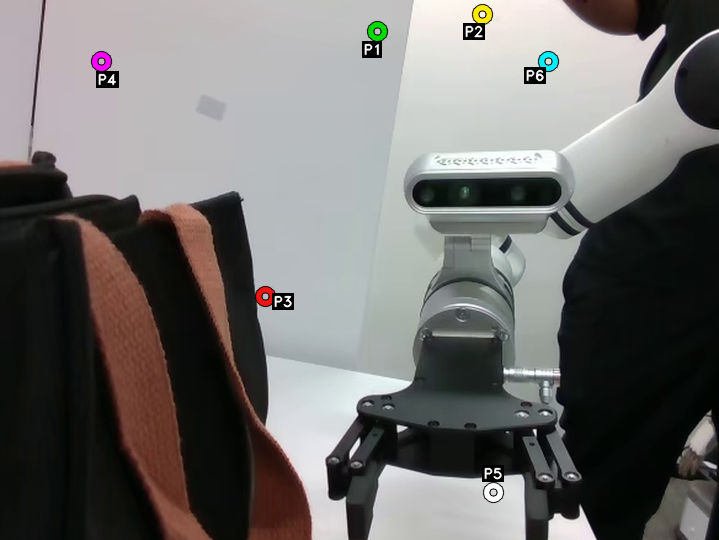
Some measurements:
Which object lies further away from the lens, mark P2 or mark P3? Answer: Mark P2
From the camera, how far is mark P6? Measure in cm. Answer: 167cm
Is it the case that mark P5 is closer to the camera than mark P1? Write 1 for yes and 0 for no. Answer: 1
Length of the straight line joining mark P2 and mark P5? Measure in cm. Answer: 128cm
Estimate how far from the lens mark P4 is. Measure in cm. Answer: 89cm
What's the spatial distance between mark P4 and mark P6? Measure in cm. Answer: 108cm
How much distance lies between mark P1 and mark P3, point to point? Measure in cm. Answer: 35cm
